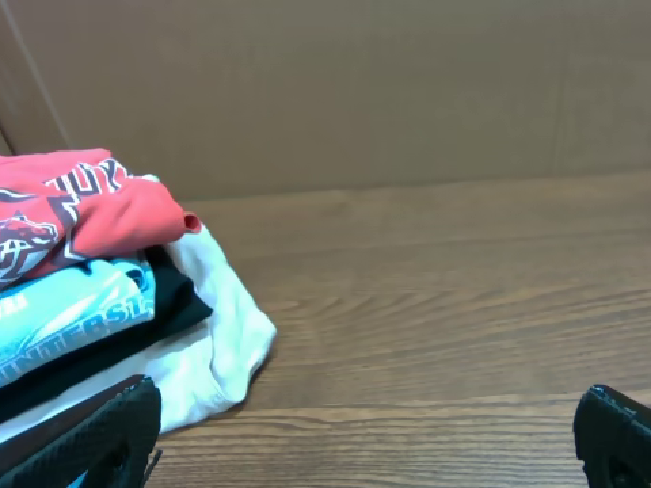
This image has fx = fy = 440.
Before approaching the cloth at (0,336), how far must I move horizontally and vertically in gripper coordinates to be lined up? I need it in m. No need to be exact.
0.19 m left / 0.07 m down
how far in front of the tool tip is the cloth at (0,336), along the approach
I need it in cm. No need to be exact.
11 cm
